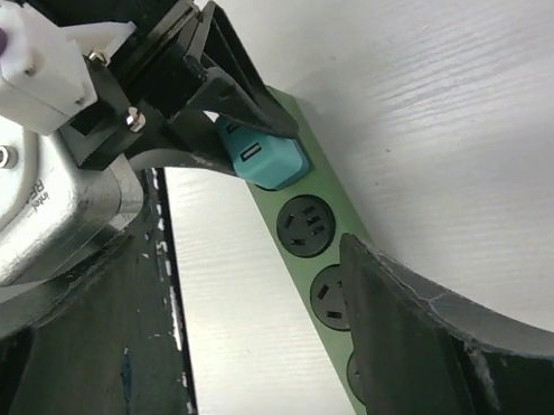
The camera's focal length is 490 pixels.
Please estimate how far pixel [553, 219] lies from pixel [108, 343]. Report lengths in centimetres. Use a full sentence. A straight line from pixel [553, 219] to pixel [108, 343] would be 22.5 centimetres long.
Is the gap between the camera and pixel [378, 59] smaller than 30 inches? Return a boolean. True
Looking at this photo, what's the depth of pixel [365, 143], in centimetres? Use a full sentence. Relative to the camera, pixel [365, 143] sits at a depth of 29.8 centimetres.
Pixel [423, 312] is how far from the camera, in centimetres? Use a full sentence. Seen from the camera, pixel [423, 312] lies at a depth of 8.8 centimetres.
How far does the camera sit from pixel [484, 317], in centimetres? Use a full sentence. From the lens, pixel [484, 317] is about 8.7 centimetres away.
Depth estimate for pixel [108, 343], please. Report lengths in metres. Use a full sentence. Measured from the camera, pixel [108, 343] is 0.116 metres away.
